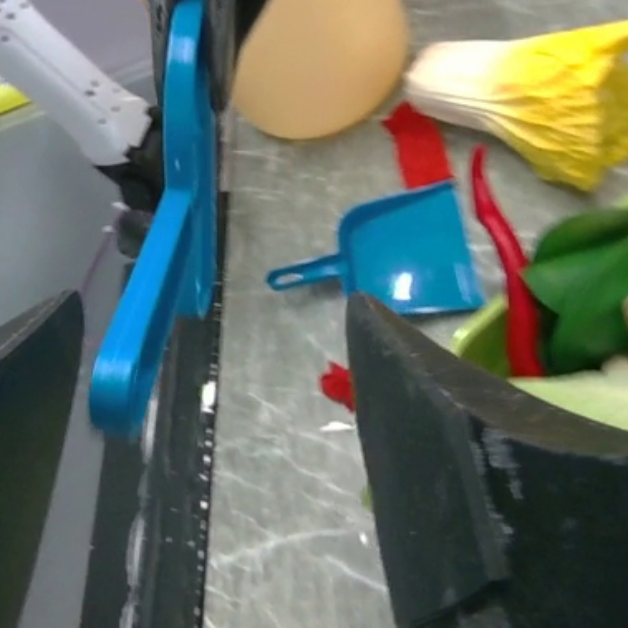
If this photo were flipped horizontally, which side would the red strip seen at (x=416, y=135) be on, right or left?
left

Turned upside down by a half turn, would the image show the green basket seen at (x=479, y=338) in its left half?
yes

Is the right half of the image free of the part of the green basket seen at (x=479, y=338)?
no

